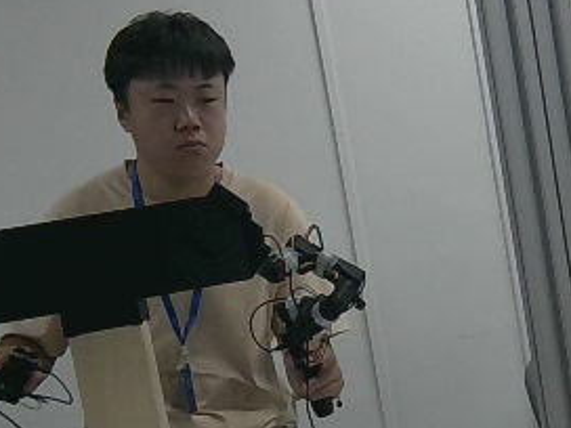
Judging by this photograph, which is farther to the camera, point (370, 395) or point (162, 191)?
point (370, 395)

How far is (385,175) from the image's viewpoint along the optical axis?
2669 mm

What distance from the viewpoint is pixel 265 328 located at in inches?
71.25

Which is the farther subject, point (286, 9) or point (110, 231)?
point (286, 9)

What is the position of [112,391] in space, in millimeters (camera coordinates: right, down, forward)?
(-226, 232, 1284)

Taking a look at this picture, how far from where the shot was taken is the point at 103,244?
1.28 metres

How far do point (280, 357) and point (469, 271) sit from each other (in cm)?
98.8

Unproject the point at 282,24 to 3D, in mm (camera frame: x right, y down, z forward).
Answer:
(-5, -498, 2654)

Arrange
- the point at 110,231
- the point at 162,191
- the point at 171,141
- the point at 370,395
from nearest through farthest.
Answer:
the point at 110,231 → the point at 171,141 → the point at 162,191 → the point at 370,395

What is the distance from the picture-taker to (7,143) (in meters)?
2.57

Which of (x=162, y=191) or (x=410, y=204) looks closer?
(x=162, y=191)

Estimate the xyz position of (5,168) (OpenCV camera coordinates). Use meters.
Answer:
(-0.702, -0.109, 2.562)

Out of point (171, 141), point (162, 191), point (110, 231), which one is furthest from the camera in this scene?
point (162, 191)

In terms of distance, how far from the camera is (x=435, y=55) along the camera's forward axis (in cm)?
269.3

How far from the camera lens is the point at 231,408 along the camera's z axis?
175.7 centimetres

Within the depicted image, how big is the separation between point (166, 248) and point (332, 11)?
152.3cm

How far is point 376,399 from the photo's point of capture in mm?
2639

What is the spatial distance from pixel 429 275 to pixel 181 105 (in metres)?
1.27

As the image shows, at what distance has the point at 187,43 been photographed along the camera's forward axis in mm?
1569

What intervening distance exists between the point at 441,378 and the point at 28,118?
1.29 m

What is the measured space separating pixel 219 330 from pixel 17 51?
1.15m

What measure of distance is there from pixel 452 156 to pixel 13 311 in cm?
164.8

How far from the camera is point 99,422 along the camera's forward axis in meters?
1.28
